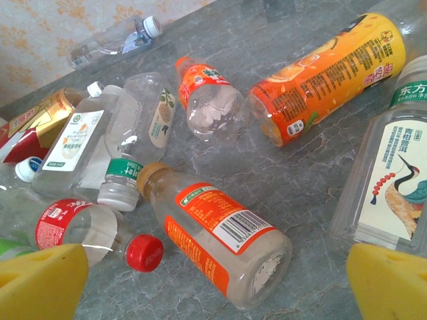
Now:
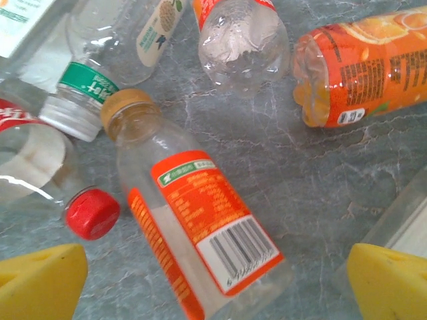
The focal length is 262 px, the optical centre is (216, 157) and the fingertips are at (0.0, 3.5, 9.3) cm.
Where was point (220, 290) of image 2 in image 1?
[233, 252]
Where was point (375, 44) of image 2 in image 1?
[287, 81]
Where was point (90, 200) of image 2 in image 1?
[139, 240]
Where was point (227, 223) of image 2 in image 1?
[229, 214]
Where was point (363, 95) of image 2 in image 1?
[293, 111]
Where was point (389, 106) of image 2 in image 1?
[319, 112]
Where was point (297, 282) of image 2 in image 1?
[309, 260]
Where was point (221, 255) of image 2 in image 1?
[229, 231]
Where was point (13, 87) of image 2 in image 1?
[77, 190]
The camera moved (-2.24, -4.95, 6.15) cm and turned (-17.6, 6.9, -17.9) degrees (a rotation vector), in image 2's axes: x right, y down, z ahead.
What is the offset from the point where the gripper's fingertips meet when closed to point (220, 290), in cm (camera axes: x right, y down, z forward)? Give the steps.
Same point in image 1: (233, 252)
Lens distortion: small
With the camera's turn undone = (233, 252) rotated by (17.6, -6.9, 17.9) degrees = (185, 165)
Shift in y = 165 - 290 = -125 px
Pixels from centre = 165 - 157 = 8 px
Depth = (focal length * move down - pixels from centre * move ahead) / shift = (262 * (-4.95) - 8 * 6.15) / (-125) = (-1296.9 - 49.2) / (-125) = -1346.1 / (-125) = 10.8 cm
Right of the camera = (x - centre x) * depth / focal length = (220 - 216) * 10.8 / 262 = 0.2 cm
Down from the camera = (y - centre y) * depth / focal length = (290 - 157) * 10.8 / 262 = 5.5 cm
Offset = (right, down, depth) - fingertips = (0.2, 5.5, 10.8) - (0.0, 3.5, 9.3) = (0.2, 2.0, 1.5) cm
Between the fingers? no
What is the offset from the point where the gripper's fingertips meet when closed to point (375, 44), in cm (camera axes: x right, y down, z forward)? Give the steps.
Same point in image 1: (287, 81)
Lens distortion: small
With the camera's turn undone = (287, 81) rotated by (17.6, -6.9, 17.9) degrees = (297, 13)
Shift in x = 297 - 375 = -78 px
Pixels from centre = 297 - 216 = 81 px
Depth = (focal length * move right - pixels from centre * move ahead) / shift = (262 * (-2.24) - 81 * 6.15) / (-78) = (-586.88 - 498.15) / (-78) = -1085.03 / (-78) = 13.9 cm
Right of the camera ≈ 8.6 cm
Down from the camera ≈ -6.1 cm
Offset = (right, down, depth) - fingertips = (8.6, -6.1, 13.9) - (0.0, 3.5, 9.3) = (8.6, -9.6, 4.6) cm
Between the fingers? no
